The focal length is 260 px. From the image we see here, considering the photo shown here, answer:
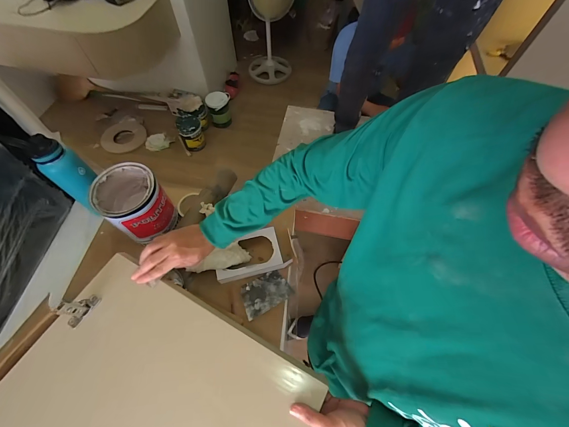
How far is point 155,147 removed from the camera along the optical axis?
2.027 meters

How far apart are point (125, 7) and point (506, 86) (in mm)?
1879

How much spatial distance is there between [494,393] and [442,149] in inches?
8.44

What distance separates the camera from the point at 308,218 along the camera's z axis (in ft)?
3.768

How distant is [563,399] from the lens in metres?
0.174

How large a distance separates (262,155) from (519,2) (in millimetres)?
1590

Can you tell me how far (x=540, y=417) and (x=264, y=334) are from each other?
1.854 feet

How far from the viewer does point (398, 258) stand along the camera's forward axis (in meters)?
0.323

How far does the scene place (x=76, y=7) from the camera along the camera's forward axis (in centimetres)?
134.6

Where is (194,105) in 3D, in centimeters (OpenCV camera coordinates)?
(-68.2, -81.7, 196.8)

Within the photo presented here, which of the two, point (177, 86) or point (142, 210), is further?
point (177, 86)

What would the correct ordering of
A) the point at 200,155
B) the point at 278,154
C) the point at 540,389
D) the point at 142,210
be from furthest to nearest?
1. the point at 200,155
2. the point at 278,154
3. the point at 142,210
4. the point at 540,389

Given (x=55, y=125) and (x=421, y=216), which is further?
(x=55, y=125)

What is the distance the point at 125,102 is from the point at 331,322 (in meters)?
2.480

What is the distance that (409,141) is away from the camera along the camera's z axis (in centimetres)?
27.2

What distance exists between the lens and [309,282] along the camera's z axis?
1.523 meters

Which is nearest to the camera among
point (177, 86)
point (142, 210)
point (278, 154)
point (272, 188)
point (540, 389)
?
point (540, 389)

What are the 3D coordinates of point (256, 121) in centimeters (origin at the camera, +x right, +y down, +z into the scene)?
(-23.6, -76.5, 215.5)

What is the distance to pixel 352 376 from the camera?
470 millimetres

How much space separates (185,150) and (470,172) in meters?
2.003

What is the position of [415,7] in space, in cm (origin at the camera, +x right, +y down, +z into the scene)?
(39.8, -62.5, 78.7)

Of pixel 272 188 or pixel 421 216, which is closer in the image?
pixel 421 216

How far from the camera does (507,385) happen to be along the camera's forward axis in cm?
20.6
